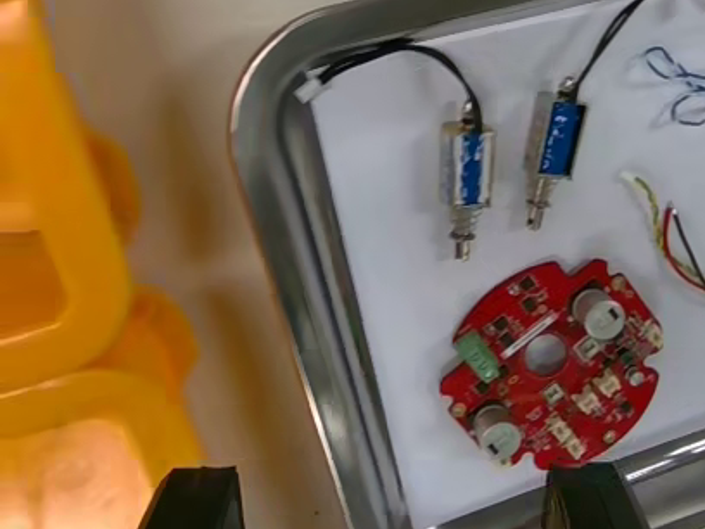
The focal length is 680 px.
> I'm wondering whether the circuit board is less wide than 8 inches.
Yes.
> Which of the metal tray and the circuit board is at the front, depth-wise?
The metal tray.
